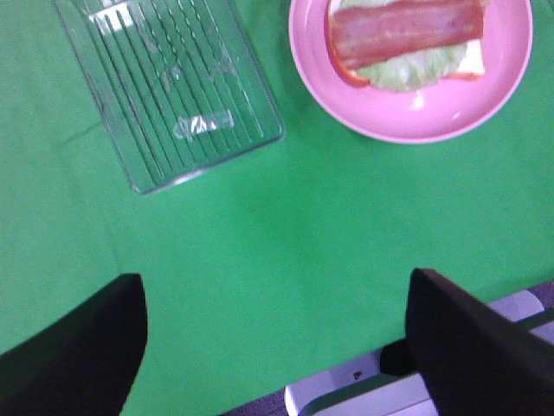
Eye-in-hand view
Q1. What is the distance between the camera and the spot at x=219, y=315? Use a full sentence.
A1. The camera sees the spot at x=219, y=315 at a depth of 38.9 cm.

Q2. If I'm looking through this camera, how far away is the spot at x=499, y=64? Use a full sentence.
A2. The camera sees the spot at x=499, y=64 at a depth of 38.8 cm.

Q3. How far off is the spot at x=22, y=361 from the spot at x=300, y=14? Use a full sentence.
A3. The actual distance between the spot at x=300, y=14 and the spot at x=22, y=361 is close to 36.3 cm.

